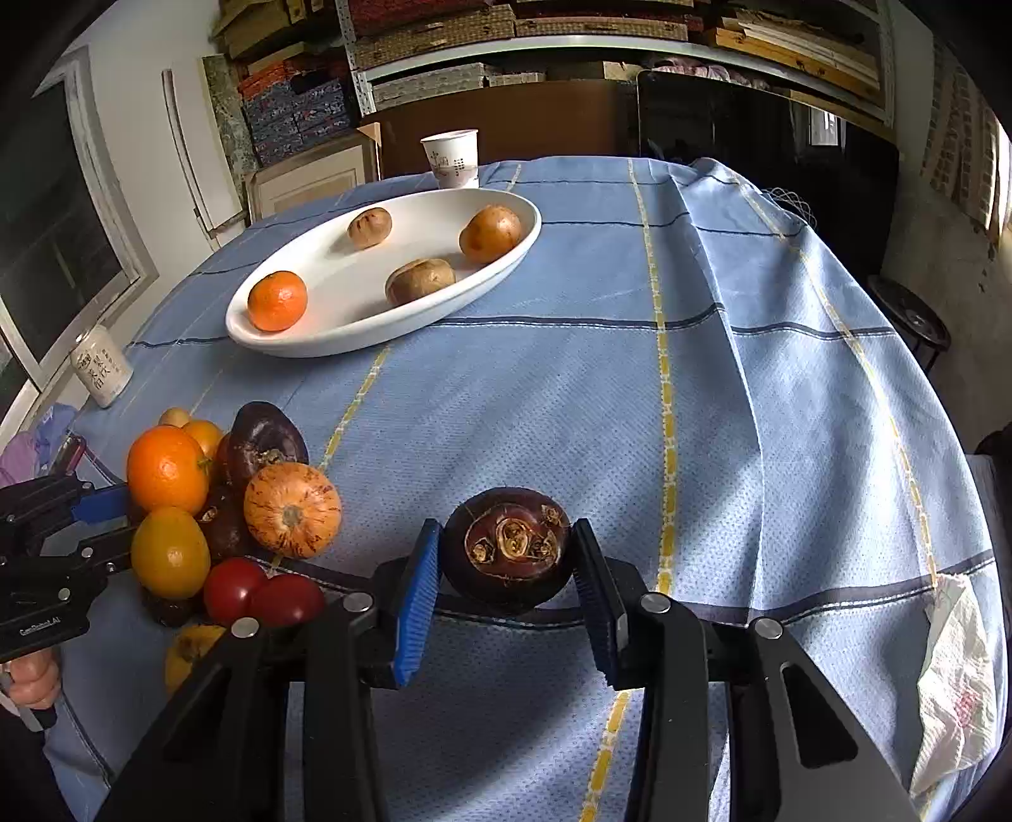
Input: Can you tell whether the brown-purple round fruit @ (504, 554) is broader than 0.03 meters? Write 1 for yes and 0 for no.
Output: 1
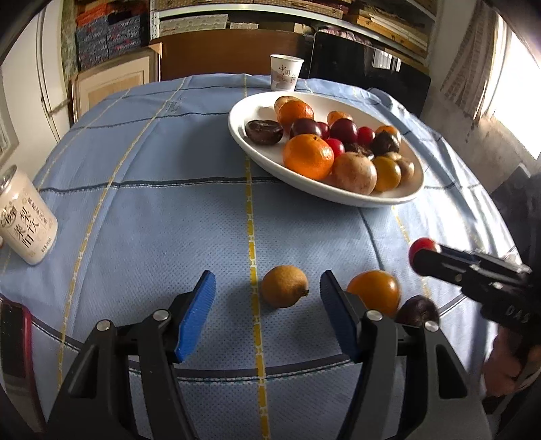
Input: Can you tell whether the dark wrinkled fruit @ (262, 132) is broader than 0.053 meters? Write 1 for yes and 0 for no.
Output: 0
